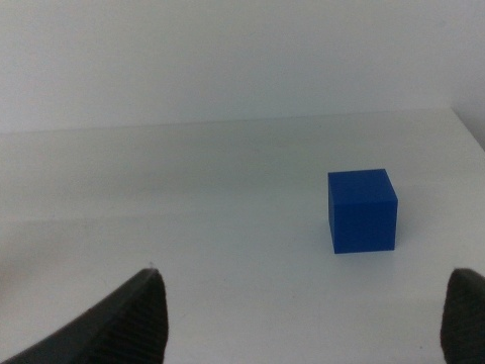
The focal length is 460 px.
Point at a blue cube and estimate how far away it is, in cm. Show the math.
Position in the image: (363, 198)
Edge pixels: (361, 171), (365, 251)
Apparent span = √((365 − 361)² + (251 − 171)²) = 80 px
Actual span ≈ 6.7 cm
Distance = focal length × actual span / apparent span = 460 × 6.7 / 80 = 38.5 cm
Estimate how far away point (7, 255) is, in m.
0.412
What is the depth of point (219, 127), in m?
0.627
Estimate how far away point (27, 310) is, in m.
0.350
